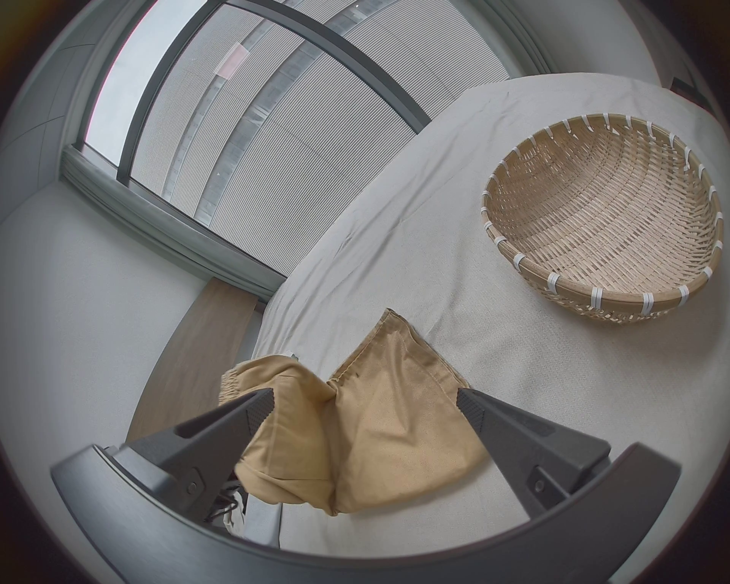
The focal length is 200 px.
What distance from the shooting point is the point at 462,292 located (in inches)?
9.99

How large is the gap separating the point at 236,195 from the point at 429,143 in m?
1.16

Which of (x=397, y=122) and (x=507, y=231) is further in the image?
(x=397, y=122)

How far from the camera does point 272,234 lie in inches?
49.26

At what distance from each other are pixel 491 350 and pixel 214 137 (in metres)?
1.57

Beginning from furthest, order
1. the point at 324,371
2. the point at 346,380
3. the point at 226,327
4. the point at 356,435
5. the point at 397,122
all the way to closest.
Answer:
the point at 226,327 → the point at 397,122 → the point at 324,371 → the point at 346,380 → the point at 356,435

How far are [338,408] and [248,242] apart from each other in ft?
4.43

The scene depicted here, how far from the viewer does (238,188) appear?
3.382 ft

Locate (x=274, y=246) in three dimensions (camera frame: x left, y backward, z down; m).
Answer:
(0.630, -1.301, -0.328)

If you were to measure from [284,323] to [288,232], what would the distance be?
0.71 m

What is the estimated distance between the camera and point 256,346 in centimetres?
103.1

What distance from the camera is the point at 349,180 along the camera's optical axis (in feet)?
3.59

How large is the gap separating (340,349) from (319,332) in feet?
0.44

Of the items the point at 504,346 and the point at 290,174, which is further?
the point at 290,174

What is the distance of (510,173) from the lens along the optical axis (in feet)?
0.67

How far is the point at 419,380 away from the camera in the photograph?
0.756 feet

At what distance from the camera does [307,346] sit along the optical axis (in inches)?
21.77

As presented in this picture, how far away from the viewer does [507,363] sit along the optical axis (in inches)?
6.58

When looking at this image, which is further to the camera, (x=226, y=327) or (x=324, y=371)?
(x=226, y=327)

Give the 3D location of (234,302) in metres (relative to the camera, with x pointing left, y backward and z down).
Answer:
(0.921, -1.248, 0.066)

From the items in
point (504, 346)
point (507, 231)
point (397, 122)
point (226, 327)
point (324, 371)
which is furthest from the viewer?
point (226, 327)

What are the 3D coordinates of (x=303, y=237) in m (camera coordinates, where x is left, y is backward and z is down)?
(0.415, -1.289, -0.375)

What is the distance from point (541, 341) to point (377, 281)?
0.33m
